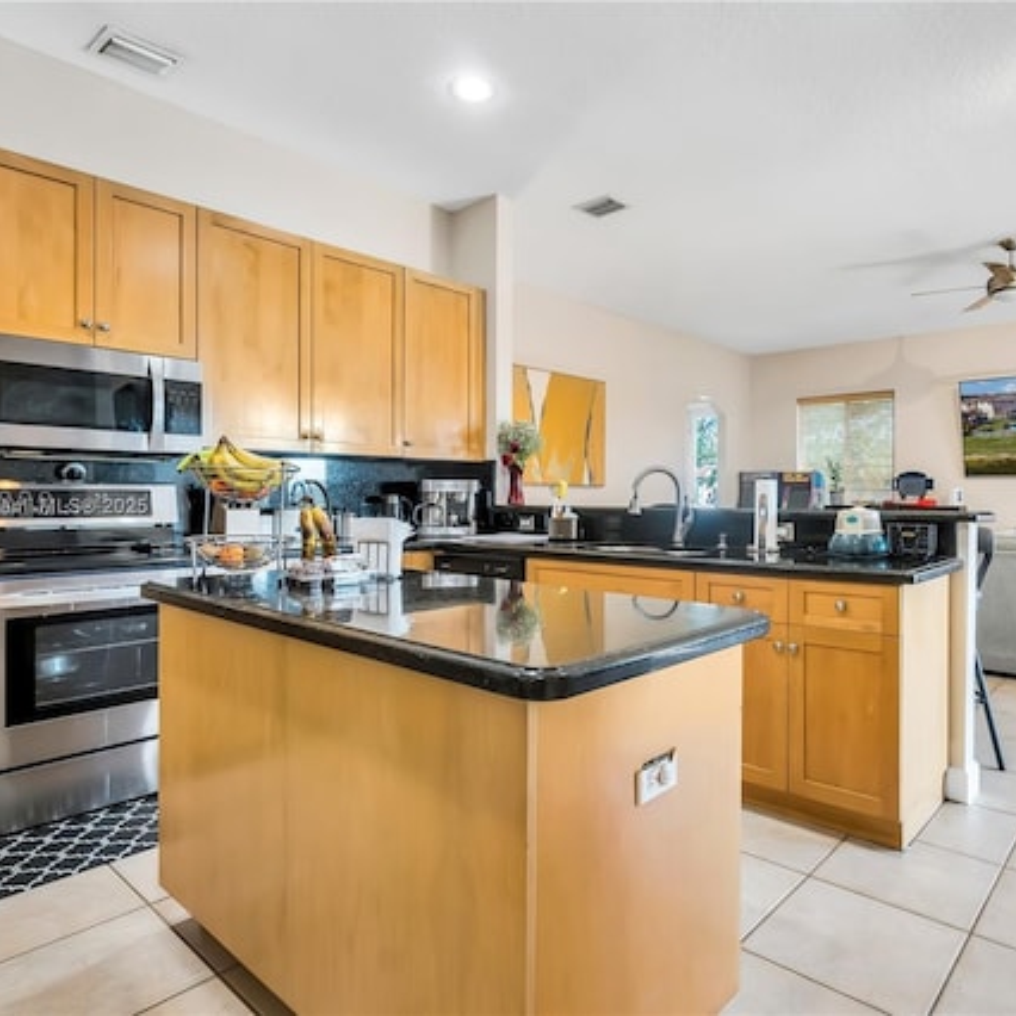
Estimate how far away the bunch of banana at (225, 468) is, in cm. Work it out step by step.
Opposite edges: (185, 456), (269, 493)
True size ≈ 23.1 cm
Apparent size = sqrt((269 - 185)^2 + (493 - 456)^2) = 92 px
Focal length ≈ 730 px
Depth = focal length * true size / apparent size = 730 * 23.1 / 92 = 183.3 cm
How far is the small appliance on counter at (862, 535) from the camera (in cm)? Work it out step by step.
Opposite edges: (828, 544), (888, 544)
True size ≈ 22.8 cm
Apparent size = 888 - 828 = 60 px
Depth = focal length * true size / apparent size = 730 * 22.8 / 60 = 277.4 cm
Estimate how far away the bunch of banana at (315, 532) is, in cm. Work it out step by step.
Opposite edges: (305, 496), (311, 561)
True size ≈ 16.6 cm
Apparent size = sqrt((311 - 305)^2 + (561 - 496)^2) = 65 px
Depth = focal length * true size / apparent size = 730 * 16.6 / 65 = 186.4 cm
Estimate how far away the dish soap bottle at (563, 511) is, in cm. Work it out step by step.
Opposite edges: (563, 480), (563, 541)
True size ≈ 30.6 cm
Apparent size = 541 - 480 = 61 px
Depth = focal length * true size / apparent size = 730 * 30.6 / 61 = 366.2 cm
